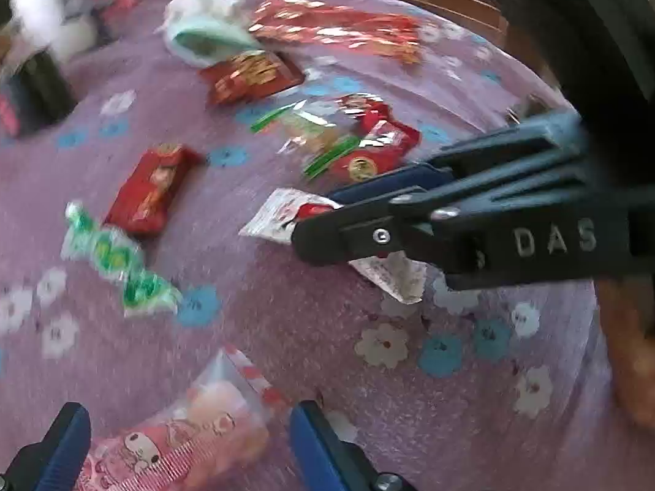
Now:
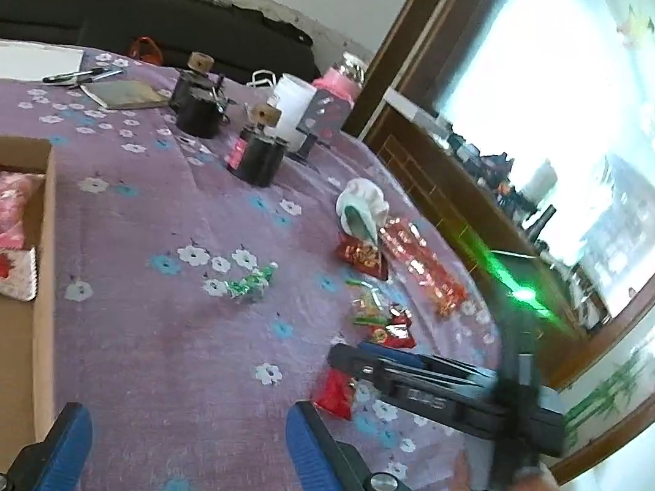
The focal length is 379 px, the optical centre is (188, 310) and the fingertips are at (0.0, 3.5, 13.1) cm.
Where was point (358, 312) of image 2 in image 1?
[302, 159]
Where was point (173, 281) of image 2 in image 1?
[3, 383]
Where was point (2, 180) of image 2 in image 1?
out of view
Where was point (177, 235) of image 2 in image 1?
out of view
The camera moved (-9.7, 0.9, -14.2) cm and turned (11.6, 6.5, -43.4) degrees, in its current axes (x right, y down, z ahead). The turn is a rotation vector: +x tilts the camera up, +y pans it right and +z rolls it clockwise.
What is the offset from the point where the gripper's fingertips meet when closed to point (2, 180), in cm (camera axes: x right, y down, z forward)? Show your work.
Match in image 1: out of view, so can't triangulate
Depth by eye ~ 26.2 cm
Right of the camera ~ -14.8 cm
Down from the camera ~ -10.3 cm
Offset = (right, down, depth) - fingertips = (-14.8, -10.3, 26.2) - (0.0, 3.5, 13.1) = (-14.8, -13.8, 13.1) cm
Between the fingers? no
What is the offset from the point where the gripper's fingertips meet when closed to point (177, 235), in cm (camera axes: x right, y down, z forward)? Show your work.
Match in image 1: out of view, so can't triangulate
Depth by eye ~ 31.7 cm
Right of the camera = (x - centre x) * depth / focal length = (177 - 188) * 31.7 / 379 = -0.9 cm
Down from the camera = (y - centre y) * depth / focal length = (235 - 310) * 31.7 / 379 = -6.3 cm
Offset = (right, down, depth) - fingertips = (-0.9, -6.3, 31.7) - (0.0, 3.5, 13.1) = (-0.9, -9.8, 18.6) cm
Between the fingers? no
